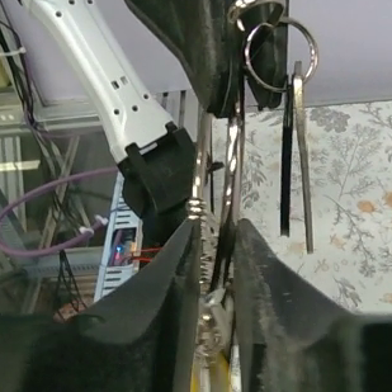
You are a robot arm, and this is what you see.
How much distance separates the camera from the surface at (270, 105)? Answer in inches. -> About 4.7 in.
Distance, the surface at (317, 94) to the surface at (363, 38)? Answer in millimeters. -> About 120 mm apart.
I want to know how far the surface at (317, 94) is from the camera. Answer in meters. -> The surface at (317, 94) sits about 0.827 m away.
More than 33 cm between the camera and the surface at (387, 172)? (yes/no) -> yes
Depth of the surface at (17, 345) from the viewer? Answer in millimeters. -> I'd say 34 mm.
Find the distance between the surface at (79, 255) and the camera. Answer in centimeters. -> 61.0 cm or so.
